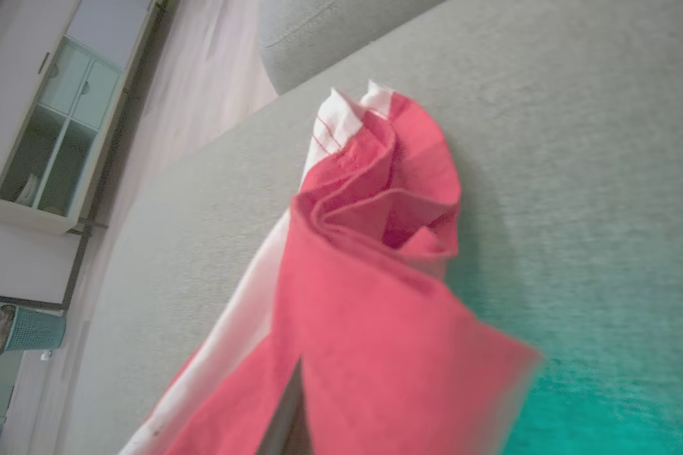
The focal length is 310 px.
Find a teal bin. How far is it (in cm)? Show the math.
Location: (36, 329)
Edges: (32, 349), (41, 312)
Apparent span = sqrt((41 - 32)**2 + (349 - 312)**2) = 38 px
Actual span ~ 21.1 cm
Depth = focal length * actual span / apparent span = 310 * 21.1 / 38 = 172.1 cm
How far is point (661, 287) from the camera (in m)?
0.07
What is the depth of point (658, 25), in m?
0.09
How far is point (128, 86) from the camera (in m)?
1.96
